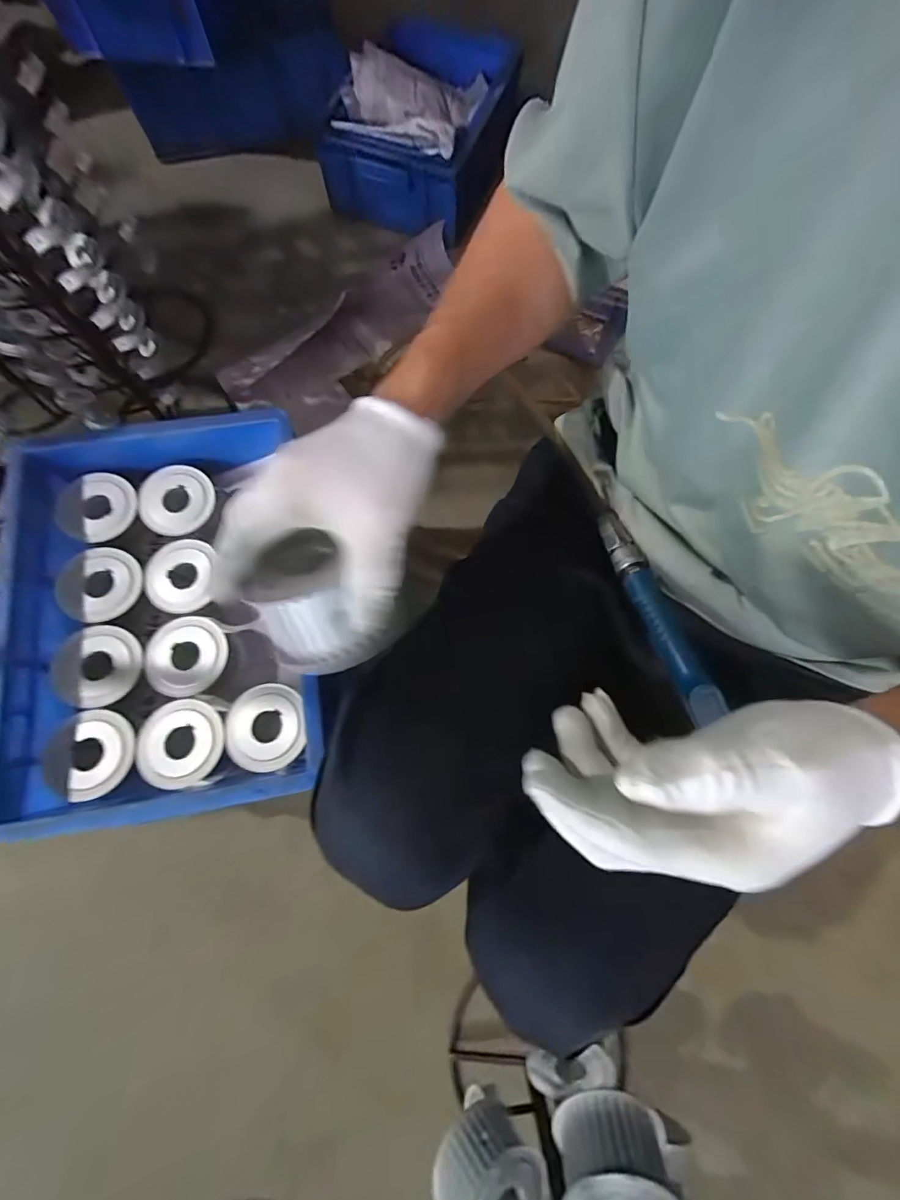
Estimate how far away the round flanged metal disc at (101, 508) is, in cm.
51.3
